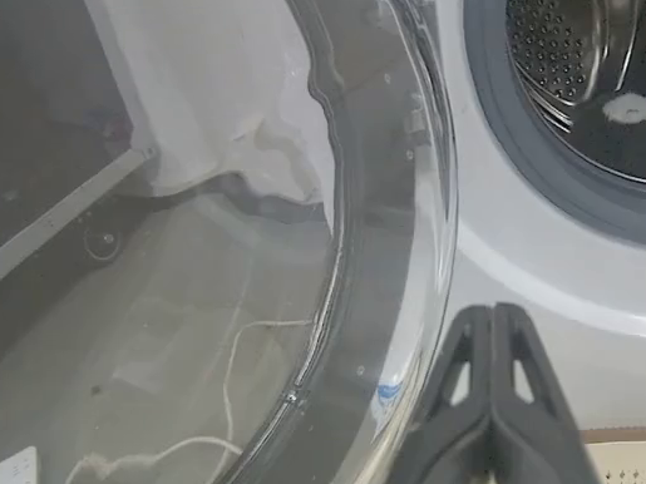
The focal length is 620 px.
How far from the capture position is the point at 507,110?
439mm

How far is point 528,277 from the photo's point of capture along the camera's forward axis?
1.653 feet

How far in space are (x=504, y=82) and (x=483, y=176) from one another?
0.078 meters

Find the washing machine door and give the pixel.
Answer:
(79, 262)

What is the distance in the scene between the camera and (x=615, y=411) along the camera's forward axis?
0.528 metres

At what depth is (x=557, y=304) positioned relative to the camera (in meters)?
0.497

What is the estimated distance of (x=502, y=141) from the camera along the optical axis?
0.454 metres

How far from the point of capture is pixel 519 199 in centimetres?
47.5

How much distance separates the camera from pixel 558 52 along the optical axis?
0.734 metres

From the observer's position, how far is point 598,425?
0.542 metres

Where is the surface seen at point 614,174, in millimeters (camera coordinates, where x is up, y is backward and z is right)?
(63, -518, 258)

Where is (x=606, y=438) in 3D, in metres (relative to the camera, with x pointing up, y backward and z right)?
(-0.176, -0.495, 0.245)
